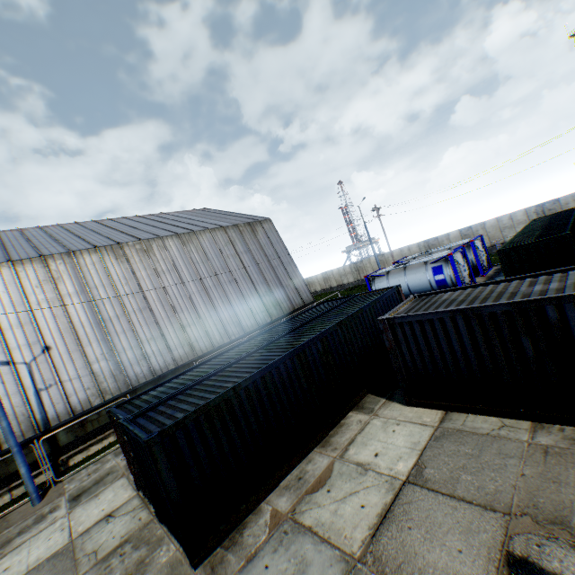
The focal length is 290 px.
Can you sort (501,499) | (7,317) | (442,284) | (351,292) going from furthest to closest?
(351,292) → (442,284) → (7,317) → (501,499)

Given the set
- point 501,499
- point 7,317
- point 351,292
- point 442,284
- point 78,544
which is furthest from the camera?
point 351,292

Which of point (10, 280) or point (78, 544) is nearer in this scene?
point (78, 544)

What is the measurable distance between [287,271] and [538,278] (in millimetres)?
21464

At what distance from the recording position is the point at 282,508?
6.97 m

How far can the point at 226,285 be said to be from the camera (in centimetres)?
2386

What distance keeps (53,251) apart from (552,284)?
2463 cm

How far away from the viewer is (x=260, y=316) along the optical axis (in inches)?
960

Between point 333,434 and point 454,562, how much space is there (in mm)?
4703

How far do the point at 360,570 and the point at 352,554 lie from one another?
0.31 metres

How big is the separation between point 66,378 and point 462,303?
19333 mm

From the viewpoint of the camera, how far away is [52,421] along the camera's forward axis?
584 inches

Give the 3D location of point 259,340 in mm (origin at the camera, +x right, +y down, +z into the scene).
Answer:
(-1297, 2451, 13180)

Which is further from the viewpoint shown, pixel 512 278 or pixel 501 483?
pixel 512 278

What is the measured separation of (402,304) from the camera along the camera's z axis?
995 centimetres

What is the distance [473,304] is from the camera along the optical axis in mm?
7633

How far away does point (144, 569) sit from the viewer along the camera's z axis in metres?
6.66

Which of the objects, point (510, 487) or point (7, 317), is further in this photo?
point (7, 317)

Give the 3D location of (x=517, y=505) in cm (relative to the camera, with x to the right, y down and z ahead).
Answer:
(414, 393, 518)

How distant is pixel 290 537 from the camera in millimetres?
6137

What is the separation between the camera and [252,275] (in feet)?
84.3

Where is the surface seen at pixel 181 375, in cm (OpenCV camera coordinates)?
(-429, 356, 1167)

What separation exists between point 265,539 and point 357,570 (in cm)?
219
